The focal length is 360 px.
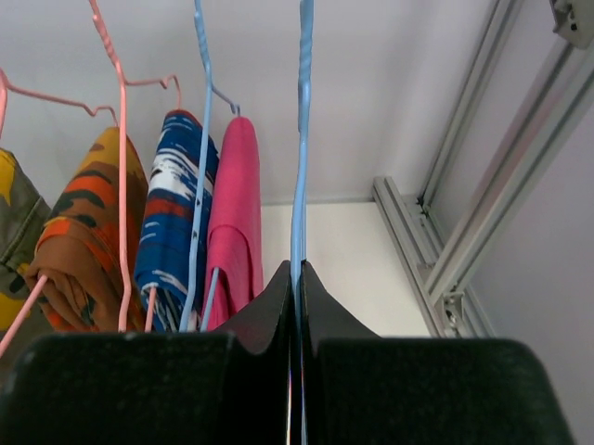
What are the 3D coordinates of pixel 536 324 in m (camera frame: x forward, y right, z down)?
(0.503, 0.331, 0.141)

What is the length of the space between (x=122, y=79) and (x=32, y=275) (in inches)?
6.43

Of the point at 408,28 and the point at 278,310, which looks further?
the point at 408,28

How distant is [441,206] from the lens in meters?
0.766

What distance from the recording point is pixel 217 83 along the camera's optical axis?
576mm

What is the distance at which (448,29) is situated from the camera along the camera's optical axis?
556 millimetres

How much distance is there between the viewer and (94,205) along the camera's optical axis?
1.089 feet

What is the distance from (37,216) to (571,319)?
2.253ft

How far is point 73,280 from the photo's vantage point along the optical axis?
0.282 meters

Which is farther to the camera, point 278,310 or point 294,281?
point 294,281

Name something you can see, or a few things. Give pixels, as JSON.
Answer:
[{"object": "empty blue hanger", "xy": [302, 139]}]

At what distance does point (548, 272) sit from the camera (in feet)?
1.568

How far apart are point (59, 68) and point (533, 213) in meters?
0.711

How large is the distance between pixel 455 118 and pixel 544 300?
351 mm

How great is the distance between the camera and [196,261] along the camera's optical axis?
318 mm

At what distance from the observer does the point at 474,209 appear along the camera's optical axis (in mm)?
438

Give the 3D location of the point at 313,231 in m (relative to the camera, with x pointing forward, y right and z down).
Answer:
(0.715, 0.024, 0.013)

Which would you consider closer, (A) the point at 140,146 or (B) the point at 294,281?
(B) the point at 294,281
